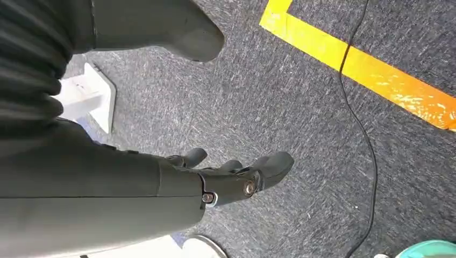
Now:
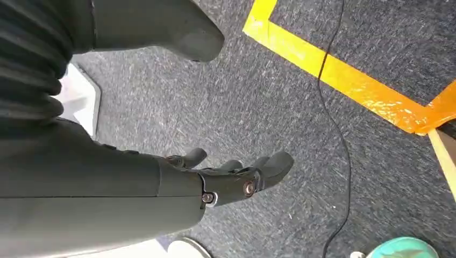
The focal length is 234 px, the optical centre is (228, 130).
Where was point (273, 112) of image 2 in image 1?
[292, 108]
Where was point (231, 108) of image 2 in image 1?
[247, 104]
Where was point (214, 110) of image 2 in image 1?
[229, 107]
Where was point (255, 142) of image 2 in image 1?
[272, 139]
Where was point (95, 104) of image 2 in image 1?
[110, 102]
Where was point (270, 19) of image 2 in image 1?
[288, 11]
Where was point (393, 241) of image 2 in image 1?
[422, 244]
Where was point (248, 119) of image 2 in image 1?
[265, 115]
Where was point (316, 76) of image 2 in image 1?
[338, 69]
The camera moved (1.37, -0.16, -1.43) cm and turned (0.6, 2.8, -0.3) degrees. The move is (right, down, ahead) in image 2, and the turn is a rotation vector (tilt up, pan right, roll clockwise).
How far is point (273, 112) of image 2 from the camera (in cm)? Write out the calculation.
In image 1: (292, 108)
Lens distortion: small
Without the rotation = (292, 108) rotated by (-0.6, -2.8, 0.3) degrees = (280, 111)
Disparity in x = 280 - 273 = 7 px, too small to triangulate
Depth by eye ≈ 62.8 cm
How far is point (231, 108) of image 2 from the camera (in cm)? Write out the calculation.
In image 1: (247, 104)
Lens distortion: small
Without the rotation = (247, 104) rotated by (-0.6, -2.8, 0.3) degrees = (236, 107)
Disparity in x = 236 - 231 = 5 px, too small to triangulate
Depth by eye ≈ 70.2 cm
